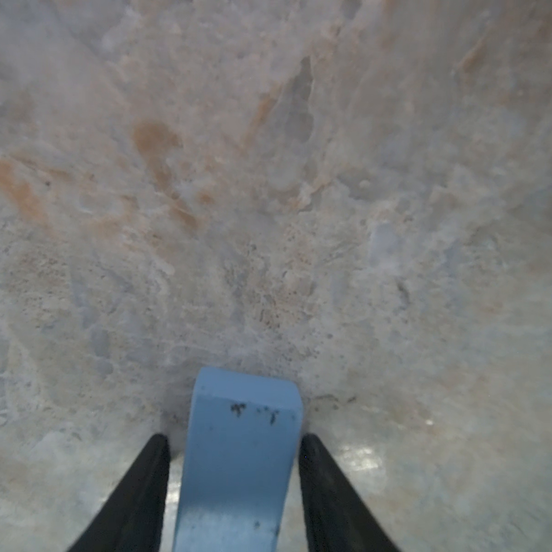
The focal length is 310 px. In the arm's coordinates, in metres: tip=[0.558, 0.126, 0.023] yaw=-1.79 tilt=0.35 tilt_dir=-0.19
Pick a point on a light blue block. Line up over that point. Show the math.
Light blue block: pixel (244, 424)
Where the gripper would land: (238, 452)
Error right in the image ~ 0.002 m
Error up in the image ~ 0.017 m
Image right, in the arm's axes = (cos(yaw), sin(yaw)) = (cos(-1.79), sin(-1.79)) = (-0.217, -0.976)
Image up, in the arm's axes = (-sin(yaw), cos(yaw)) = (0.976, -0.217)
Move = error right * image right + error up * image up = 0.002 * (-0.217, -0.976) + 0.017 * (0.976, -0.217) = (0.016, -0.006) m
New position = tip + move = (0.558, 0.126) + (0.016, -0.006) = (0.574, 0.120) m
Distance to move = sqrt(0.016**2 + (-0.006)**2) = 0.017 m
Lined up before the move (within 0.02 m)? 0.017 < 0.02, so yes
